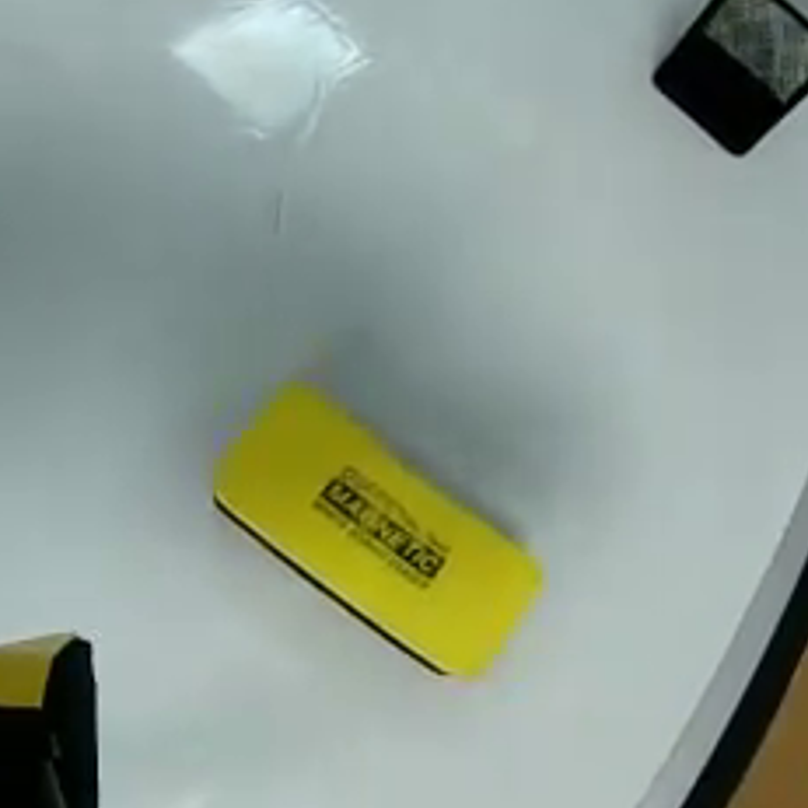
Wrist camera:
Whats the length of the yellow eraser at (309, 484)
(Unit: cm)
=> 10.7 cm
